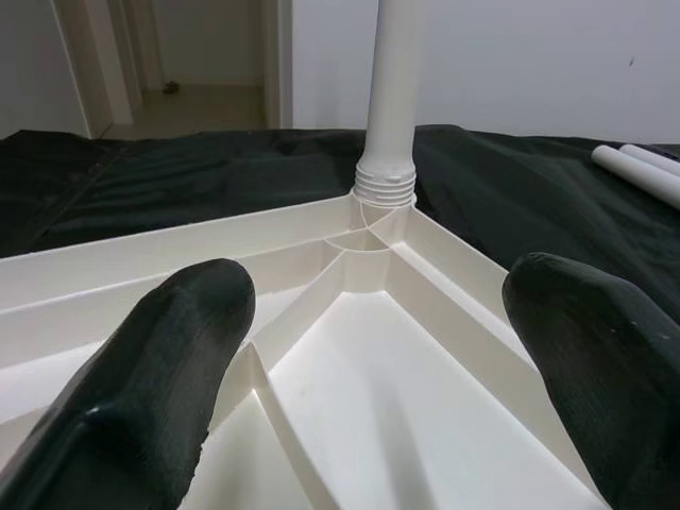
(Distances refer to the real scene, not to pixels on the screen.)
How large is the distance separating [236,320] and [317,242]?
23.4 centimetres

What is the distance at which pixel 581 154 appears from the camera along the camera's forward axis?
668 millimetres

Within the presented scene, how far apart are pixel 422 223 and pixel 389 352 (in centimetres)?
13.1

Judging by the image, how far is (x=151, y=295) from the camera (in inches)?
2.91

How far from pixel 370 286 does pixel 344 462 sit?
135mm

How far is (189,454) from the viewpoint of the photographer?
0.232ft

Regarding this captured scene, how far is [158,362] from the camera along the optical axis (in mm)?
63

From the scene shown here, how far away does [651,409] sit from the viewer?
6.0cm

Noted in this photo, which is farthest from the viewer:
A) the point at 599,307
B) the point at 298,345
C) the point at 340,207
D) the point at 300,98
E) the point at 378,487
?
the point at 300,98

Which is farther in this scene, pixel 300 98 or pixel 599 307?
pixel 300 98

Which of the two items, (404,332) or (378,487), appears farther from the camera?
(404,332)

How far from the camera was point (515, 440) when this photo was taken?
22.1cm

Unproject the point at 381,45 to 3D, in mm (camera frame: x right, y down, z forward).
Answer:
(25, -142, 293)

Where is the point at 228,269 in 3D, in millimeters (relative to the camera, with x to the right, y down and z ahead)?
(-25, 3, 93)

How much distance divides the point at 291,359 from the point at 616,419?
0.212 metres

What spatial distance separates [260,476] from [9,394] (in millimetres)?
137

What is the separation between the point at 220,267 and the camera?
0.301 feet

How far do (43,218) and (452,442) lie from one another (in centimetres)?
40.6

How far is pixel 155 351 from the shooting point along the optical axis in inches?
2.51

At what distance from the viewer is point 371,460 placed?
0.211m

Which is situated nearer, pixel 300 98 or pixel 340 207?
pixel 340 207

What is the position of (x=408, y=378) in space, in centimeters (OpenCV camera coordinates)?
(3.8, 7.4, 25.7)

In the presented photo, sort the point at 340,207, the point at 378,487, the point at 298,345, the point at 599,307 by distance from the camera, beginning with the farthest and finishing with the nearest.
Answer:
the point at 340,207 → the point at 298,345 → the point at 378,487 → the point at 599,307
